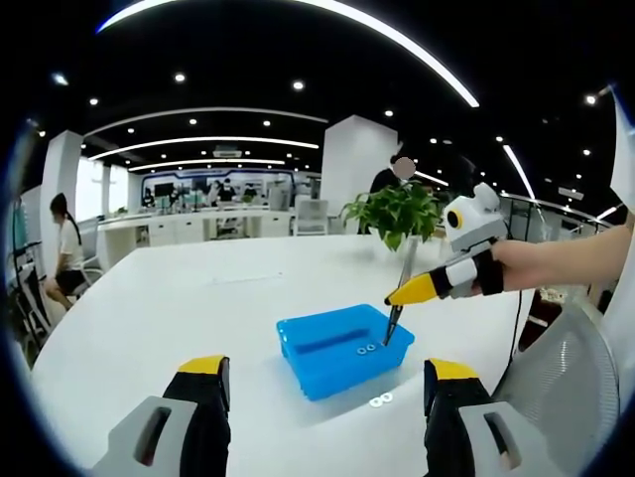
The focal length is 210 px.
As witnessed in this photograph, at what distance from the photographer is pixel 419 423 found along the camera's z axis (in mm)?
173

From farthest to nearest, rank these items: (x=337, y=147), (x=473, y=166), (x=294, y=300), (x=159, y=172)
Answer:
(x=159, y=172) > (x=337, y=147) > (x=473, y=166) > (x=294, y=300)

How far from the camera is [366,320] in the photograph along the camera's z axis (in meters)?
0.355

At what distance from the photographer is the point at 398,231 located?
28.98 inches

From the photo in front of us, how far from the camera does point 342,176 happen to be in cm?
317.6

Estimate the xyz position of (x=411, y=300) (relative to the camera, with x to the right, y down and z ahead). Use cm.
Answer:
(8.3, 4.2, 19.9)

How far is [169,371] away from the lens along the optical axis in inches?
7.96

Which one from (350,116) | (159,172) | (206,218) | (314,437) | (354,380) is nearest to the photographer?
(314,437)

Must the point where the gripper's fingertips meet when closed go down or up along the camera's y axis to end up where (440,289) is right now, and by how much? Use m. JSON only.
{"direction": "up", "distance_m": 0.028}

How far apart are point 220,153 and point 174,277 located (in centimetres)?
511.3

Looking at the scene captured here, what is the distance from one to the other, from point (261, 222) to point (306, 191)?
9.173ft

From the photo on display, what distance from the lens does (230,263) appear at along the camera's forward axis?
2.211 feet

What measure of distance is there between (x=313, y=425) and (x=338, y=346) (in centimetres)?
15.2

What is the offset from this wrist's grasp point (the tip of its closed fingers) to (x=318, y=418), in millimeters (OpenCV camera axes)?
(-15, 122, 72)

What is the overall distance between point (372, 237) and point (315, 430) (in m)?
1.321

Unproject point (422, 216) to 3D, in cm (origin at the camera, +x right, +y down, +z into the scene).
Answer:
(34.2, -15.9, 70.6)

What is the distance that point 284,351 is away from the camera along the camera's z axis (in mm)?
275

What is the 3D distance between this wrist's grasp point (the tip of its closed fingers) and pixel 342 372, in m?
0.121

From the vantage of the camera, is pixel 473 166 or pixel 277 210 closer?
pixel 473 166

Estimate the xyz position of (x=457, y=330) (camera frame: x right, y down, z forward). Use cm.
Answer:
(27.3, 15.0, 36.6)

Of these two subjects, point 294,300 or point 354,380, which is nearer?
point 354,380

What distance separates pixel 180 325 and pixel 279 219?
2.536m

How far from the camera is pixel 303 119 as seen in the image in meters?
3.447

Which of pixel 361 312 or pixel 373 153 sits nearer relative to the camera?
pixel 361 312

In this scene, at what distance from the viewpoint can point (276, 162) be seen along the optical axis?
4746 millimetres

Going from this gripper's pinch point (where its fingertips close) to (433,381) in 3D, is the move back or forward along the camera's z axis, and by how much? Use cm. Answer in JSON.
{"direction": "back", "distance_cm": 3.4}

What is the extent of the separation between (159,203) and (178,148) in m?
1.459
